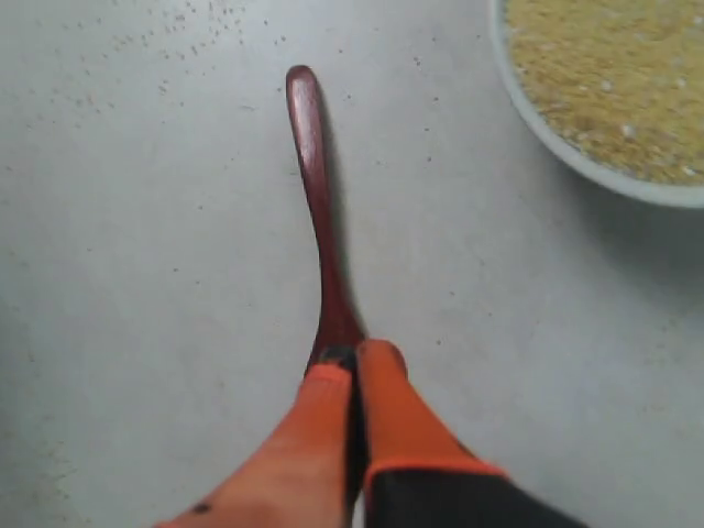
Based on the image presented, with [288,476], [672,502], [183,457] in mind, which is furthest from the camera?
[183,457]

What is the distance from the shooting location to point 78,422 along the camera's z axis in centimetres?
26.2

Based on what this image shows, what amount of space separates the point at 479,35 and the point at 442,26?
0.053 feet

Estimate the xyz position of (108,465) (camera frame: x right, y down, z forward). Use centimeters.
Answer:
(-11.4, 10.6, 25.8)

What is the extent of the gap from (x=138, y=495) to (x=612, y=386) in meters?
0.216

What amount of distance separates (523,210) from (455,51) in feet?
0.245

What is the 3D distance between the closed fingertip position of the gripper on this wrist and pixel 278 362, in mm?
131

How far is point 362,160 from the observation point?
0.789 feet

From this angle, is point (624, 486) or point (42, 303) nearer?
point (624, 486)

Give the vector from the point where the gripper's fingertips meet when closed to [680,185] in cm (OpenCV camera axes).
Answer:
(10.1, -5.1, 5.0)

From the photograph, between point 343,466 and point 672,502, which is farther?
point 672,502

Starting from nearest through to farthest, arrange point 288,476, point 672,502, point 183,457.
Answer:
point 288,476, point 672,502, point 183,457

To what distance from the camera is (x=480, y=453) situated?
0.751 ft

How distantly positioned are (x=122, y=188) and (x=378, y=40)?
139mm

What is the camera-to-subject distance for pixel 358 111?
0.242 m

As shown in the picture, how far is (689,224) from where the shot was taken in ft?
0.722

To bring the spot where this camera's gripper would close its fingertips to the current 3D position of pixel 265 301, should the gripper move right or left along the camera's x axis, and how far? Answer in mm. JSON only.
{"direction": "left", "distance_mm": 40}

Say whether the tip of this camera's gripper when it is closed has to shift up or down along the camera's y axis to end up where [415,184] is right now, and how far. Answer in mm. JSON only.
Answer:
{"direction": "up", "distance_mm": 59}

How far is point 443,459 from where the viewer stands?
0.074 m

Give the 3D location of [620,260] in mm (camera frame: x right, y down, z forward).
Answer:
(110, 8, 222)

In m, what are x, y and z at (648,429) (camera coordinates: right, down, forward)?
(0.119, 0.076, 0.220)

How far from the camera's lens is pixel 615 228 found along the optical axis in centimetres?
22.3

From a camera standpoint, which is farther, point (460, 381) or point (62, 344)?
point (62, 344)

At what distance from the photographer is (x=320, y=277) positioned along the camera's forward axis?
0.242 m

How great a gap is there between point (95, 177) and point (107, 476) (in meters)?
0.142

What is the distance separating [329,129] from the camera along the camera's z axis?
0.799 ft

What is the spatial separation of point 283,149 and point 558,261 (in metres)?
0.129
